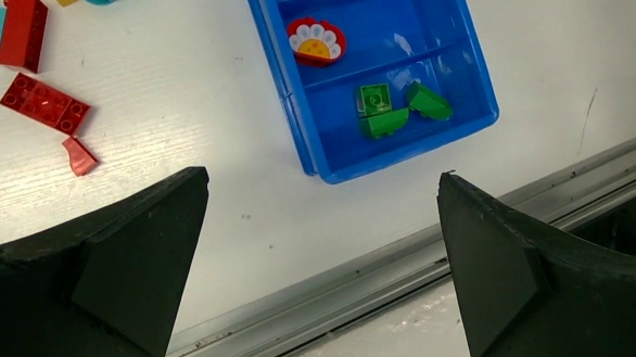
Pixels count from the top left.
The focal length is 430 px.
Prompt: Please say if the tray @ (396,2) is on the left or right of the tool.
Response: Right for the tray @ (396,2).

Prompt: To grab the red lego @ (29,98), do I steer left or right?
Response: left

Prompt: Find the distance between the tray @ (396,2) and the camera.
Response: Estimated at 49.1 centimetres.

